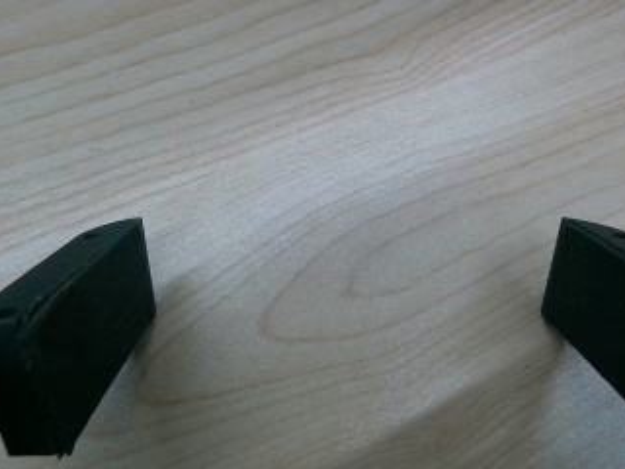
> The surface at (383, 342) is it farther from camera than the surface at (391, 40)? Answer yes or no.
no
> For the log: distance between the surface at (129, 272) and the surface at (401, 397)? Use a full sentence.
The estimated distance from the surface at (401, 397) to the surface at (129, 272) is 1.8 inches.
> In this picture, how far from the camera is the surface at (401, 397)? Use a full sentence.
In this image, the depth of the surface at (401, 397) is roughly 2.7 inches.
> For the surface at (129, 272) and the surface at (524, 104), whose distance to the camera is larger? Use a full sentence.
From the camera's viewpoint, the farther of the surface at (129, 272) and the surface at (524, 104) is the surface at (524, 104).
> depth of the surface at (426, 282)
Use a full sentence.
In this image, the depth of the surface at (426, 282) is roughly 3.0 inches.
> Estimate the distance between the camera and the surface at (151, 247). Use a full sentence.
Measured from the camera, the surface at (151, 247) is 3.1 inches away.
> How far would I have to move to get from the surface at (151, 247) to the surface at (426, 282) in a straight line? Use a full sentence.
From the surface at (151, 247) to the surface at (426, 282) it is 2.0 inches.
